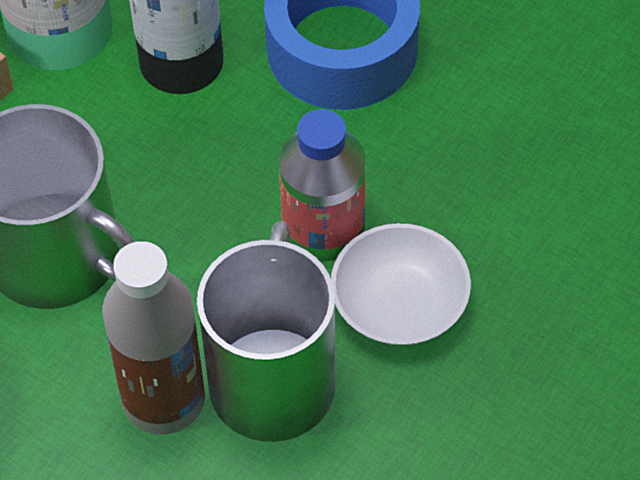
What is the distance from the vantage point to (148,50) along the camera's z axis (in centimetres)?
137.5

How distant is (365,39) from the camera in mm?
1430

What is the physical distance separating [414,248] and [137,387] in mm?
220

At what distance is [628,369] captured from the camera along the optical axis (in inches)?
50.71

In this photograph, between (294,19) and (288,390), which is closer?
(288,390)

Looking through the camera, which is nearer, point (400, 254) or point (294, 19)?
point (400, 254)

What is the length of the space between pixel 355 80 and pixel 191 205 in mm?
141

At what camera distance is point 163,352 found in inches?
46.44

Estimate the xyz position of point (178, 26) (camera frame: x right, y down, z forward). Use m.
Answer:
(-0.095, -0.143, 1.342)

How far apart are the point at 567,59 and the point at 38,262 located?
0.41 meters

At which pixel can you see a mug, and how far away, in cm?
(45, 186), 135.1 cm

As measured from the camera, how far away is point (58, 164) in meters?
1.33

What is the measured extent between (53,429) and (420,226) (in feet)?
0.89

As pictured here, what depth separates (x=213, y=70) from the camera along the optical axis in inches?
55.25

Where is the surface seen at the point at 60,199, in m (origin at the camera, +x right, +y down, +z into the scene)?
(-0.176, -0.027, 1.357)

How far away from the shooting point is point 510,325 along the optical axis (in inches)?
51.43

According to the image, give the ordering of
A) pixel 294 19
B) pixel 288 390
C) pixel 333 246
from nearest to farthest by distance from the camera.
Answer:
pixel 288 390
pixel 333 246
pixel 294 19

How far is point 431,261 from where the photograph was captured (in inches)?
52.05
